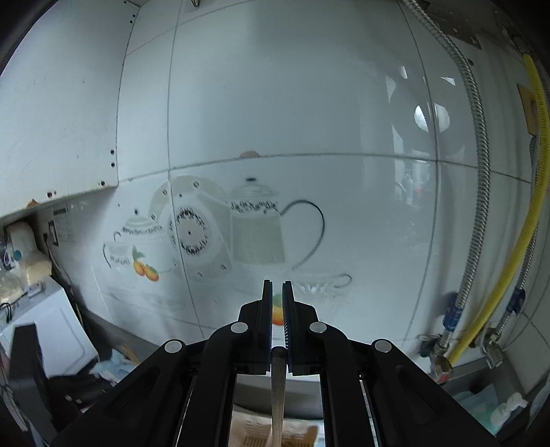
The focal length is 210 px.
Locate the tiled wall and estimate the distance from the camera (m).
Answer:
(275, 103), 0.200 m

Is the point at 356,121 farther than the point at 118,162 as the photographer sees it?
No

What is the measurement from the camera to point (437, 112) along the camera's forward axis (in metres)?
0.16

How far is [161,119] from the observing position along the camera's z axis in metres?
0.23

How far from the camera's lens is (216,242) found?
0.869 ft

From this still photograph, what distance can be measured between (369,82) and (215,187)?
21.9cm

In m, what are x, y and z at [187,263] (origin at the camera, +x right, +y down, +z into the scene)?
(-0.125, 0.042, 0.286)

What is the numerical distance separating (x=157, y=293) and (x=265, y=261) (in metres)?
0.22

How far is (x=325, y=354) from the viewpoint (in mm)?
65

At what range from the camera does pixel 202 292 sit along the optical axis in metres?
0.30

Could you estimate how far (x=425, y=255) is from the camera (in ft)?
0.68

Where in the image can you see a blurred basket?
(299, 432)

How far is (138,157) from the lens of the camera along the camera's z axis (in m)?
0.26

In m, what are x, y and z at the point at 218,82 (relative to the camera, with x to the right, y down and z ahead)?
(-0.068, -0.185, 0.204)

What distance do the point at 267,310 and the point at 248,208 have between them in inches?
6.51

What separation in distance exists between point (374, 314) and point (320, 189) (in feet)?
0.58

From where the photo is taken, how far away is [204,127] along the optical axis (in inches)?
8.85

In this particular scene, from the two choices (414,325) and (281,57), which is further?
(414,325)

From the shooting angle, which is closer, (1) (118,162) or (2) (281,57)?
(2) (281,57)
